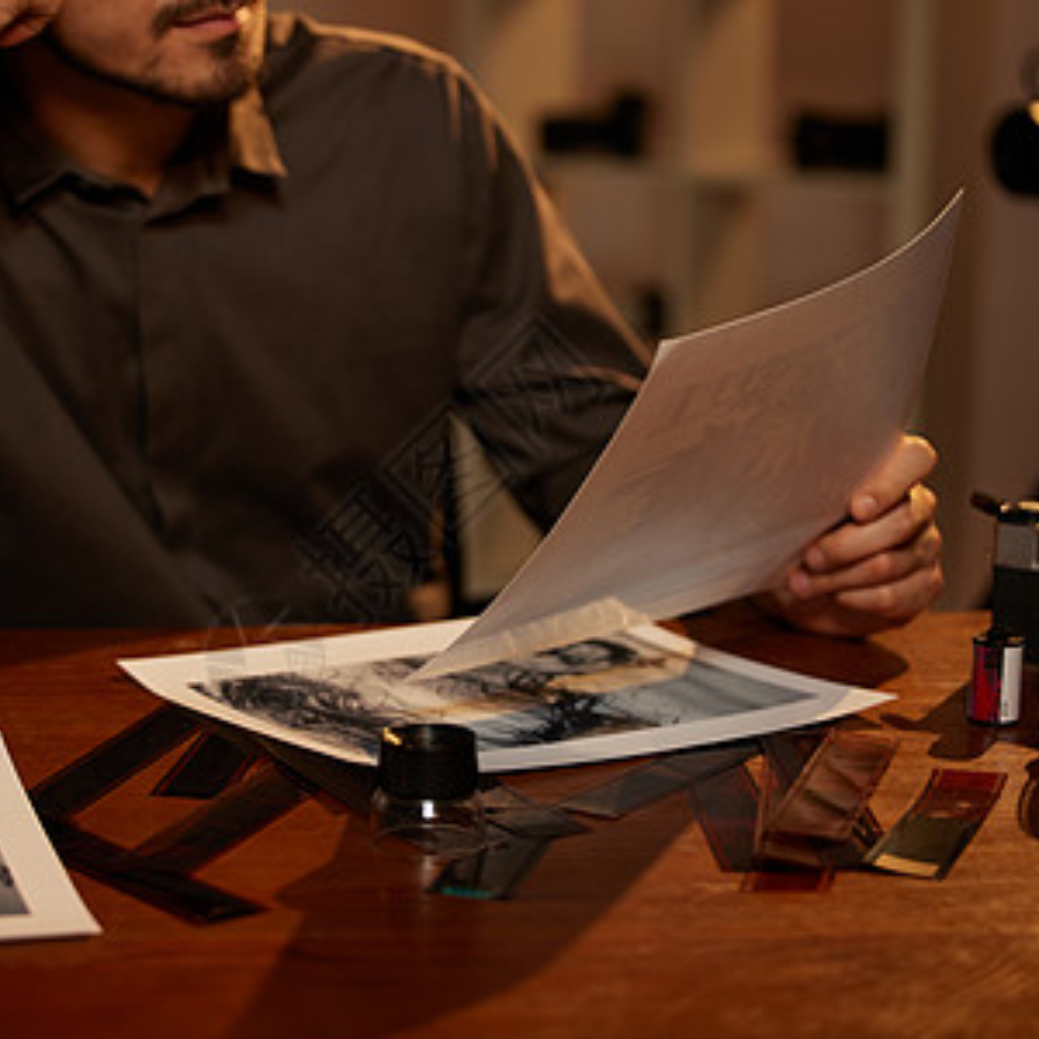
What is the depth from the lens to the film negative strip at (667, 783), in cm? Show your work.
Edge pixels: (580, 817), (748, 742)
True span parallel to the image plane ≈ 8.9 cm
Span in the image = sqrt((748 - 580)^2 + (817 - 742)^2) = 184 px
Focal length ≈ 1750 px
Distance = focal length * true span / span in the image = 1750 * 8.9 / 184 = 84.6 cm
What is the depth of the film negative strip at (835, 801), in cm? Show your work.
Edge pixels: (767, 754), (895, 754)
True span parallel to the image plane ≈ 6.0 cm
Span in the image = 895 - 767 = 128 px
Distance = focal length * true span / span in the image = 1750 * 6.0 / 128 = 82.0 cm
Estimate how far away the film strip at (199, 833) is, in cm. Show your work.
Edge pixels: (36, 809), (262, 906)
True span parallel to the image plane ≈ 11.3 cm
Span in the image = sqrt((262 - 36)^2 + (906 - 809)^2) = 246 px
Distance = focal length * true span / span in the image = 1750 * 11.3 / 246 = 80.4 cm
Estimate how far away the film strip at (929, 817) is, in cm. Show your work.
Edge pixels: (868, 866), (1007, 775)
True span parallel to the image plane ≈ 7.5 cm
Span in the image = sqrt((1007 - 868)^2 + (866 - 775)^2) = 166 px
Distance = focal length * true span / span in the image = 1750 * 7.5 / 166 = 79.1 cm
